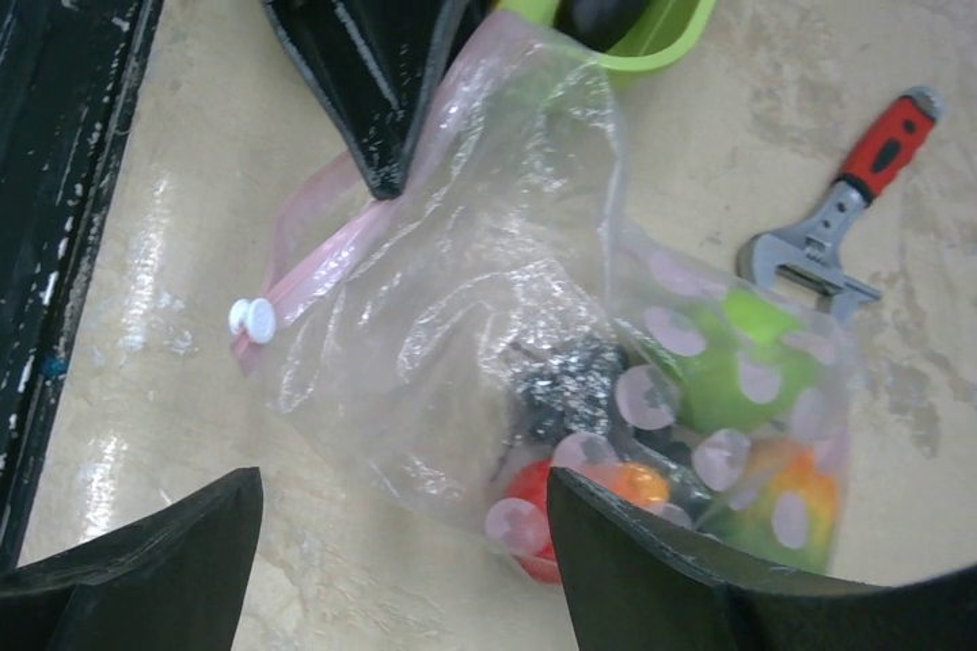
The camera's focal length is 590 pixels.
The remaining forward travel before the fingers are even with the red-handled wrench at <865, 183> is 28 cm.
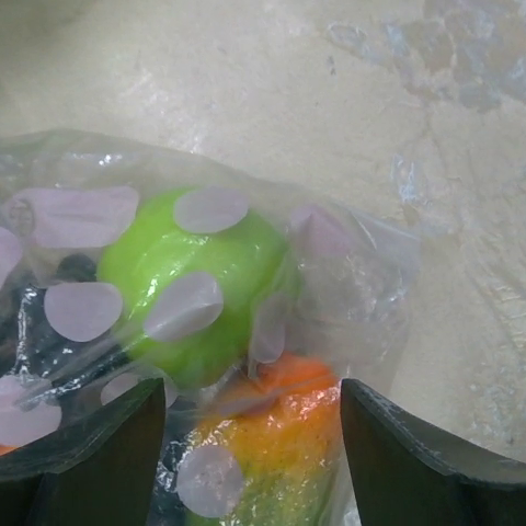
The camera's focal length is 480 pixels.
The remaining forward travel before the fingers are even with the bright green ball at <235, 263> is 4 cm.
